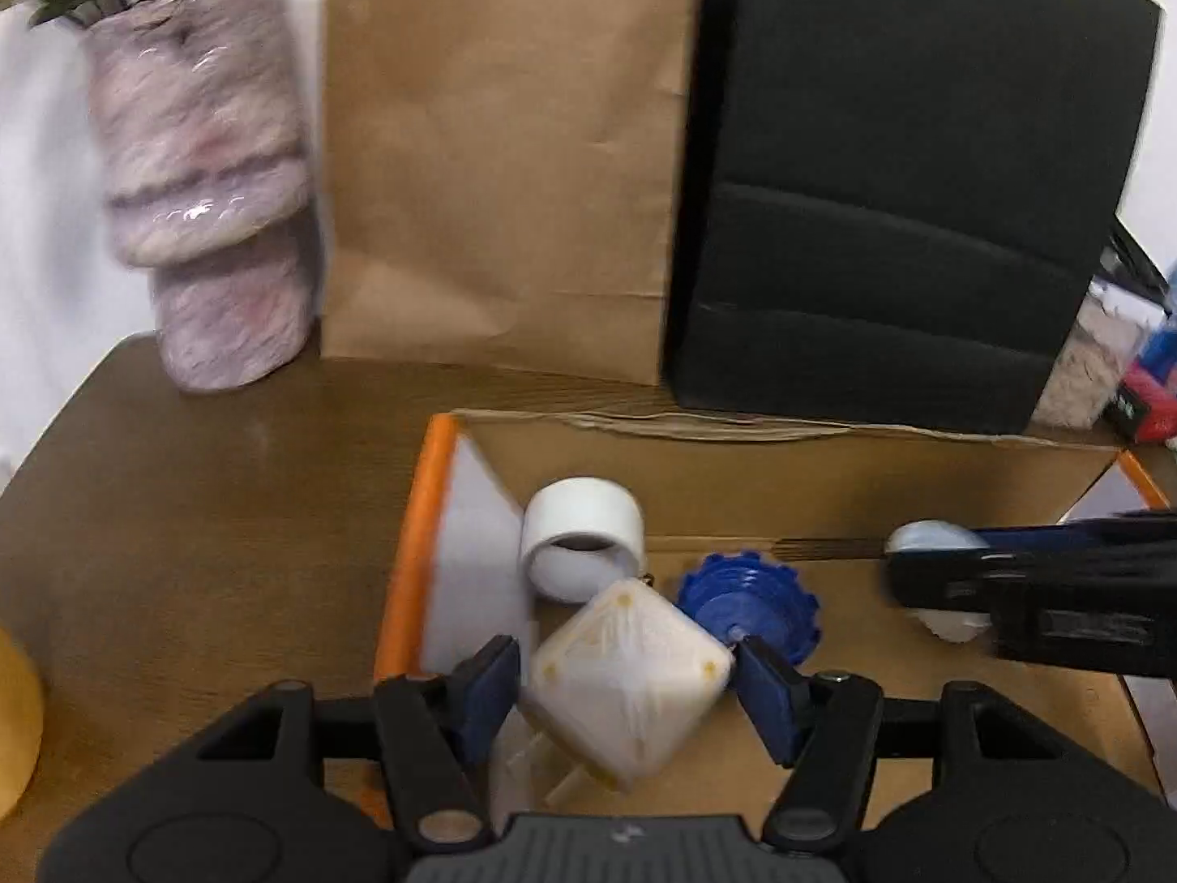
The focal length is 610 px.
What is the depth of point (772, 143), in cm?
24.1
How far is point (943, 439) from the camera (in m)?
0.227
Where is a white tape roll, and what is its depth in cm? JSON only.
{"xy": [580, 546], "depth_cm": 21.4}
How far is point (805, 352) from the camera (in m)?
0.317
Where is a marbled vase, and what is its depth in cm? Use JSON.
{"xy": [211, 202], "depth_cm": 22.2}
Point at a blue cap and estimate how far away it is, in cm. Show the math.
Pixel: (751, 612)
Edges: (688, 572), (820, 636)
Apparent size = sqrt((820 - 688)**2 + (636 - 572)**2) = 147 px
Actual size ~ 5.6 cm
Distance from the camera = focal length * actual size / apparent size = 610 * 5.6 / 147 = 23.2 cm
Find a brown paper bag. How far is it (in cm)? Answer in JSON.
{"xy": [503, 153], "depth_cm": 26.9}
